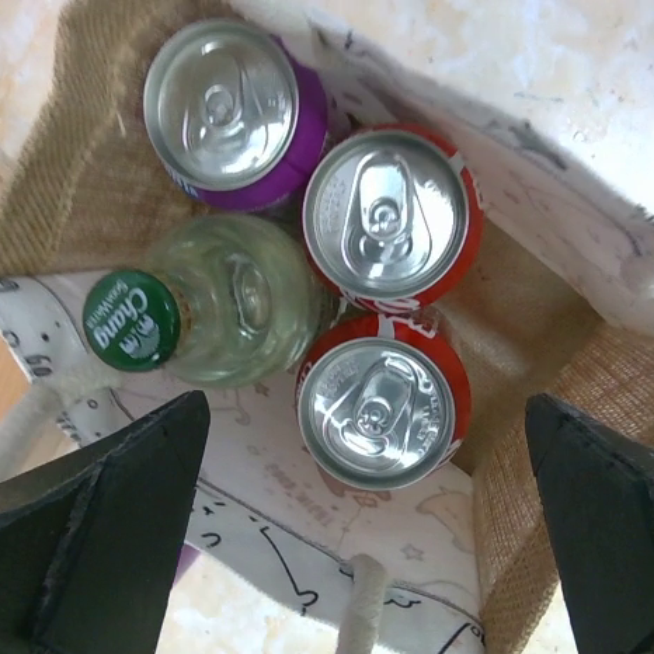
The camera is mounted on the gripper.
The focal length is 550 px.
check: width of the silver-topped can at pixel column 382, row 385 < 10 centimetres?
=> yes
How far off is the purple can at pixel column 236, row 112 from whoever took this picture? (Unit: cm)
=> about 17.9 centimetres
